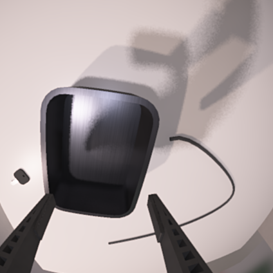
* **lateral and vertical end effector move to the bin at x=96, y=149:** 10 mm left, 9 mm up.
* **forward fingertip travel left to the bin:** 84 mm.
